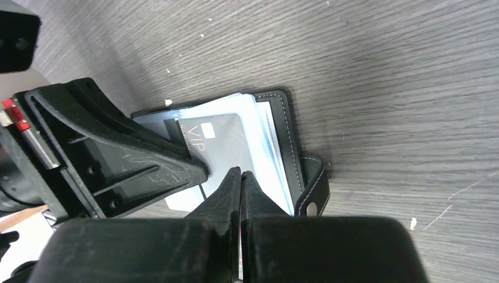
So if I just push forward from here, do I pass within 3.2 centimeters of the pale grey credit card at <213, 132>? yep
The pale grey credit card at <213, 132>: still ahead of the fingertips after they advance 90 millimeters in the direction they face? nope
